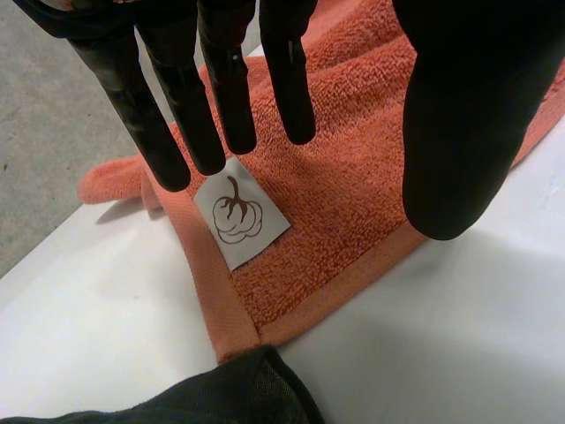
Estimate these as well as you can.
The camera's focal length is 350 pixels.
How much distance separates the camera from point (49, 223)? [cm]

49.5 cm

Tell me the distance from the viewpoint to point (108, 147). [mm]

538 mm

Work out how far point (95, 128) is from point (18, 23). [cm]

15.4 cm

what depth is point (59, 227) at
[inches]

19.0 in

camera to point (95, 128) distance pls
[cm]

52.4 cm

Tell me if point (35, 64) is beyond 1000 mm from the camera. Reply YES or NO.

NO

